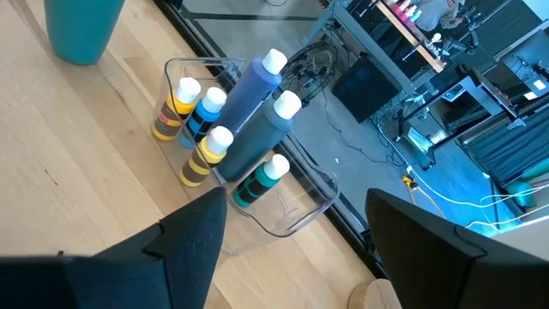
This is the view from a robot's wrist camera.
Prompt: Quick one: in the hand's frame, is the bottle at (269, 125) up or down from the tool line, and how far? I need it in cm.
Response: down by 3.3

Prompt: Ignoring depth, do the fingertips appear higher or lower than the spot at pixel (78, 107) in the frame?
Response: lower

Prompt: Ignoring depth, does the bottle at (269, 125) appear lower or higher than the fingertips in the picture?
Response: higher

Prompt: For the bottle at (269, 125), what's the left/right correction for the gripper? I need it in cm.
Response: left by 1.5

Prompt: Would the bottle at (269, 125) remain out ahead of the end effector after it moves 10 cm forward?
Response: yes

